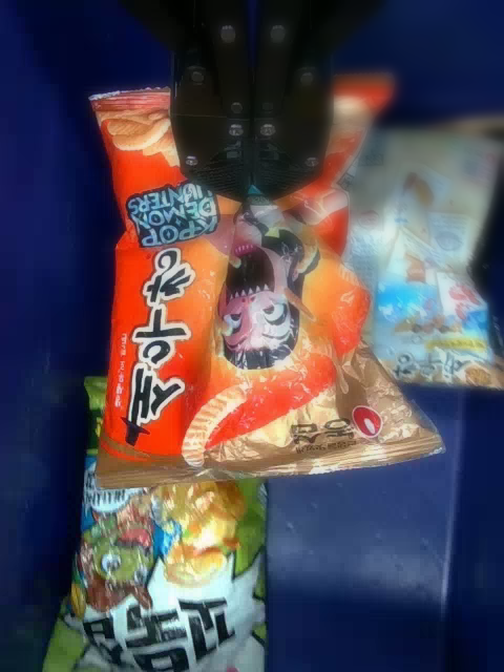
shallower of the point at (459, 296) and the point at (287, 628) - the point at (459, 296)
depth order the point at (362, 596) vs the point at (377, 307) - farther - the point at (362, 596)
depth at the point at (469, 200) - 18.9 cm
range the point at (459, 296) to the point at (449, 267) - 1.4 cm
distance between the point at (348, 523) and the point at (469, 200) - 17.8 cm
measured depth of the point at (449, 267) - 18.8 cm
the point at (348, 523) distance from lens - 22.9 cm
